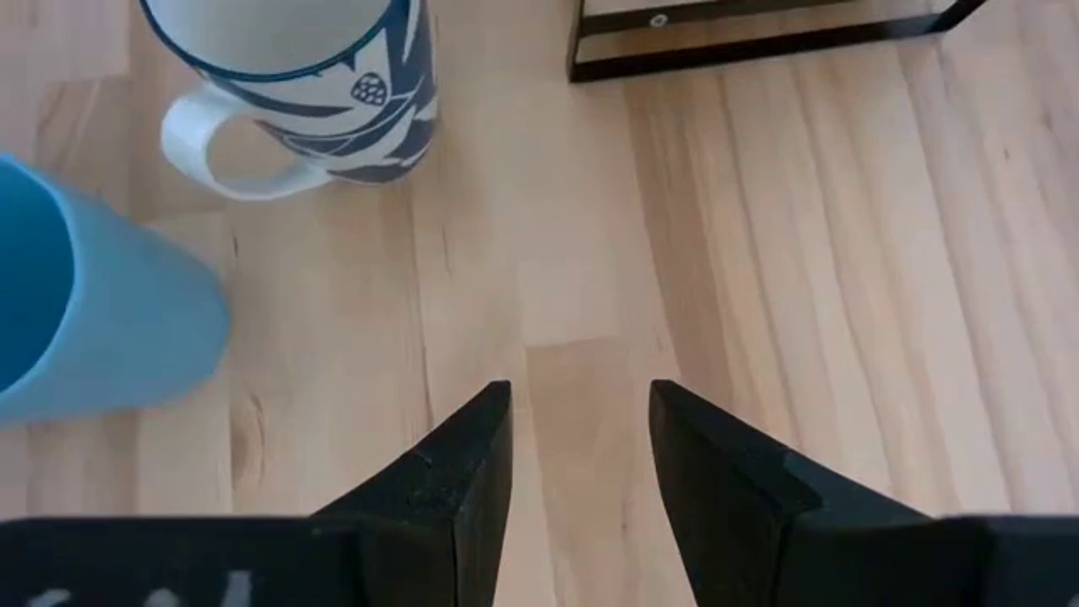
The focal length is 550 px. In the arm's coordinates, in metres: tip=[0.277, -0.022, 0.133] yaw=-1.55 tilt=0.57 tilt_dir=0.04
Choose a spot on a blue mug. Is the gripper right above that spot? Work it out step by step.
Blue mug: pixel (113, 314)
Going straight down, the gripper lands at: (563, 415)
Gap right in the picture ≈ -0.148 m
Gap up in the picture ≈ 0.029 m
Picture right, in the arm's axes = (cos(yaw), sin(yaw)) = (cos(-1.55), sin(-1.55)) = (0.021, -1.000)
Picture up, in the arm's axes = (-sin(yaw), cos(yaw)) = (1.000, 0.021)
Move = gap right · picture right + gap up · picture up = -0.148 · (0.021, -1.000) + 0.029 · (1.000, 0.021) = (0.026, 0.149) m
Goal = tip + move = (0.277, -0.022) + (0.026, 0.149) = (0.303, 0.127) m
Length of the move = √(0.026² + 0.149²) = 0.151 m
Lined up (within 0.02 m)? 0.151 ≥ 0.02, so no
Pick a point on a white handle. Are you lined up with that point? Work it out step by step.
White handle: pixel (208, 107)
Going straight down, the gripper lands at: (563, 415)
Gap right in the picture ≈ -0.115 m
Gap up in the picture ≈ 0.092 m
Picture right, in the arm's axes = (cos(yaw), sin(yaw)) = (cos(-1.55), sin(-1.55)) = (0.021, -1.000)
Picture up, in the arm's axes = (-sin(yaw), cos(yaw)) = (1.000, 0.021)
Move = gap right · picture right + gap up · picture up = -0.115 · (0.021, -1.000) + 0.092 · (1.000, 0.021) = (0.090, 0.117) m
Goal = tip + move = (0.277, -0.022) + (0.090, 0.117) = (0.367, 0.095) m
Length of the move = √(0.090² + 0.117²) = 0.148 m
Lined up (within 0.02 m)? 0.148 ≥ 0.02, so no
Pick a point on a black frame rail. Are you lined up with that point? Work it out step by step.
Black frame rail: pixel (904, 27)
Going straight down, the gripper lands at: (563, 415)
Gap right in the picture ≈ 0.178 m
Gap up in the picture ≈ 0.198 m
Picture right, in the arm's axes = (cos(yaw), sin(yaw)) = (cos(-1.55), sin(-1.55)) = (0.021, -1.000)
Picture up, in the arm's axes = (-sin(yaw), cos(yaw)) = (1.000, 0.021)
Move = gap right · picture right + gap up · picture up = 0.178 · (0.021, -1.000) + 0.198 · (1.000, 0.021) = (0.202, -0.174) m
Goal = tip + move = (0.277, -0.022) + (0.202, -0.174) = (0.479, -0.196) m
Length of the move = √(0.202² + (-0.174)²) = 0.267 m
Lined up (within 0.02 m)? 0.267 ≥ 0.02, so no
